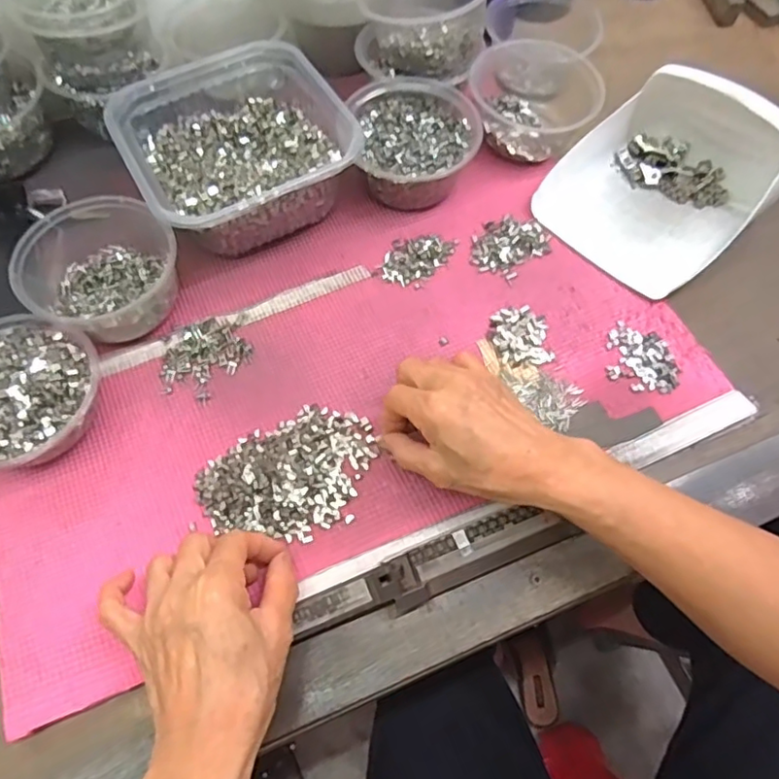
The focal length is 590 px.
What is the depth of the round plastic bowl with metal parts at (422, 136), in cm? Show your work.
Edges: (351, 112), (477, 112)
Real size ≈ 11.1 cm
Apparent size = 477 - 351 = 126 px
Distance = focal length × real size / apparent size = 590 × 11.1 / 126 = 52.0 cm
